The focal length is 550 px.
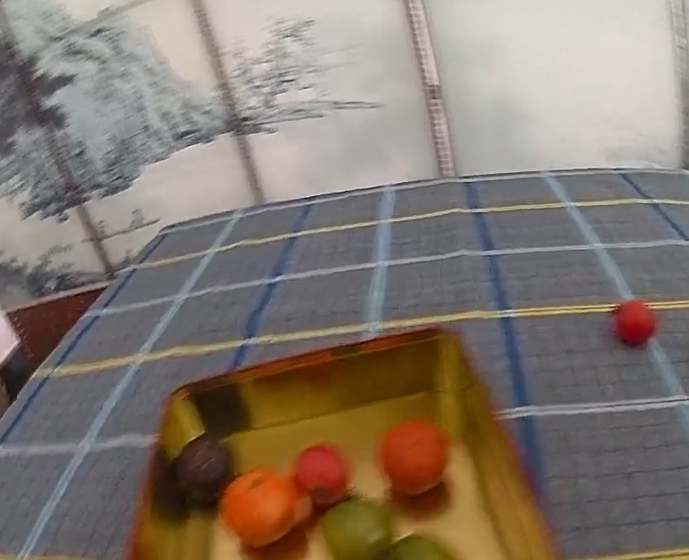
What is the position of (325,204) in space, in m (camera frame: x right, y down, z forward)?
(-0.023, -0.098, 0.708)

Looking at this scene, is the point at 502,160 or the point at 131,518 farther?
the point at 502,160

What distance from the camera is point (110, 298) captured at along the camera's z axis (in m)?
0.61

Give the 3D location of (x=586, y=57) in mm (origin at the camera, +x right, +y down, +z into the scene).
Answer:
(442, -434, 891)

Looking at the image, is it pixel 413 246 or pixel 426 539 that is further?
pixel 413 246

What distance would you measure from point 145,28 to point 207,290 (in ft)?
2.98

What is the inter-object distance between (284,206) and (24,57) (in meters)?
0.98

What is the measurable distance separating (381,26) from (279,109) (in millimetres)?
315

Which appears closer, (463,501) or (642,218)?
(463,501)

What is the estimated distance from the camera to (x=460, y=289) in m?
0.46

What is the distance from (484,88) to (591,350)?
28.78 inches

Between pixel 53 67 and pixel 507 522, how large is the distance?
4.633ft

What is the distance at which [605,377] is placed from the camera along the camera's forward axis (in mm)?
325

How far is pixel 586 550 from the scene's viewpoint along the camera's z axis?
220mm

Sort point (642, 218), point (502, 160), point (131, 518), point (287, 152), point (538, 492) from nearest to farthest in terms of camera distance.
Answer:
point (538, 492)
point (131, 518)
point (642, 218)
point (502, 160)
point (287, 152)

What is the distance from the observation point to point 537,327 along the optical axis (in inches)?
15.25

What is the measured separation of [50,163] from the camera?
4.336 ft

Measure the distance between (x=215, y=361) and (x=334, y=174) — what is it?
0.82m

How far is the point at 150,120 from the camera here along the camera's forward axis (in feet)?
4.12

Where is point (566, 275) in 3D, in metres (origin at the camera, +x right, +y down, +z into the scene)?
(0.189, -0.011, 0.444)

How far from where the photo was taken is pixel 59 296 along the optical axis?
5.058ft

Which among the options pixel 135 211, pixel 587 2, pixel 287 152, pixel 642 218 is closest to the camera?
pixel 642 218

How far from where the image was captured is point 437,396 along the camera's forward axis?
0.33 m
